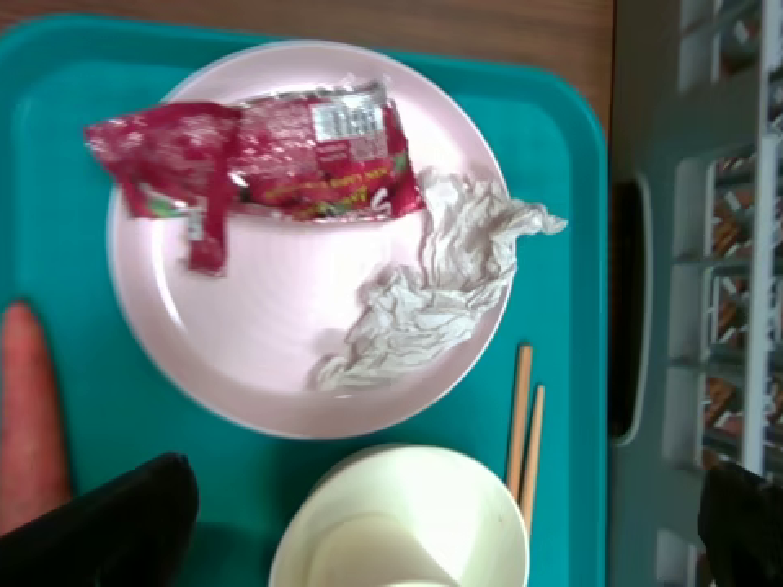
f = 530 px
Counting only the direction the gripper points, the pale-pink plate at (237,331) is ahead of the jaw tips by 0.14 meters.
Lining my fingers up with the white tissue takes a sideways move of 0.01 meters left.
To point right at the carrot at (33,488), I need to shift 0.17 meters left and 0.09 meters down.
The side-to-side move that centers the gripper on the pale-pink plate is 0.10 meters left.
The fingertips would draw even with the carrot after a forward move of 0.09 meters.
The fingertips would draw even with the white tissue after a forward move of 0.17 meters.
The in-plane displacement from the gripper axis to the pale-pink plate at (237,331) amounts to 0.10 meters left and 0.05 meters down.
